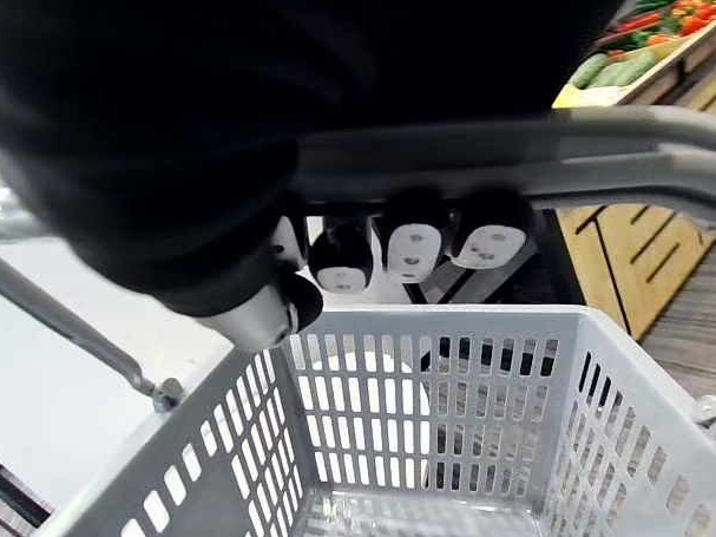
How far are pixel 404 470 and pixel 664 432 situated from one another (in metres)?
0.219

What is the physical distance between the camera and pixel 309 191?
7.8cm

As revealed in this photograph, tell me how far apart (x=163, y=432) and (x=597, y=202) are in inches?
7.70

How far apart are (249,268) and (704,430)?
171 millimetres

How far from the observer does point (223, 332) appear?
87 mm

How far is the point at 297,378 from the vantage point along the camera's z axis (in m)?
0.308

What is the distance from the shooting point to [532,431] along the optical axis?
0.280 meters

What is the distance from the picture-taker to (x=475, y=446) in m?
0.307

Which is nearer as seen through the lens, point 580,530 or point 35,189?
point 35,189

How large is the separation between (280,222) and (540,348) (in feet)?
0.801

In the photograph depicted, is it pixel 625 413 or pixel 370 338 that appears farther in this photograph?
pixel 370 338

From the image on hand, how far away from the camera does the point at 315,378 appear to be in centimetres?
30.7

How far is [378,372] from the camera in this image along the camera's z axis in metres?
0.295

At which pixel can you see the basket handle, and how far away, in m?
(540, 139), 0.068 m

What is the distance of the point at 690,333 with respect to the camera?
3.585 ft

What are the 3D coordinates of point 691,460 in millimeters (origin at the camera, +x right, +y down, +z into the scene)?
(124, 72, 131)

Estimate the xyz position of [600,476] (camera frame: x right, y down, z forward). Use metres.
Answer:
(0.146, 0.125, 0.213)

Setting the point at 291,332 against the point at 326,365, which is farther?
the point at 326,365
